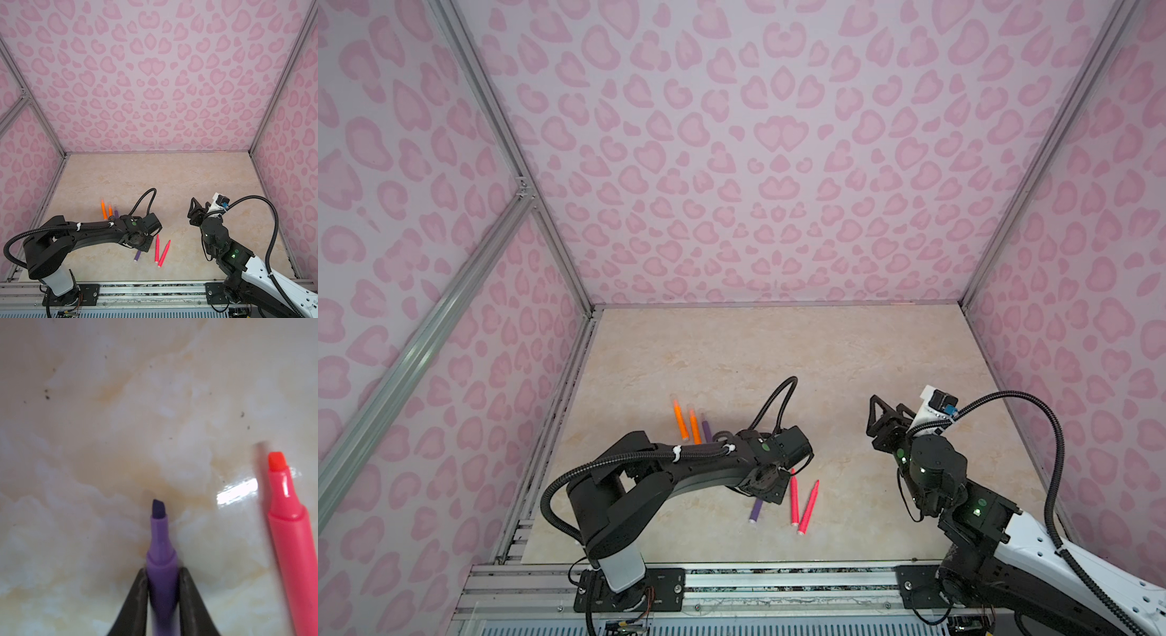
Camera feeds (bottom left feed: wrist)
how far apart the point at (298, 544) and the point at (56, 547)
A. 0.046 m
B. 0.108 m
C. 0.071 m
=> B
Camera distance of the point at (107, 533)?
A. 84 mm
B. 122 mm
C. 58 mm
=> A
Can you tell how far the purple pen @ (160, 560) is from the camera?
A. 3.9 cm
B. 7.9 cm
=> B
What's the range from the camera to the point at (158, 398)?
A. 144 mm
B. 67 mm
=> B
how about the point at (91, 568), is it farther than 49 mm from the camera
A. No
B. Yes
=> B
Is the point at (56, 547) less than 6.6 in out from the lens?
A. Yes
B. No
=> A
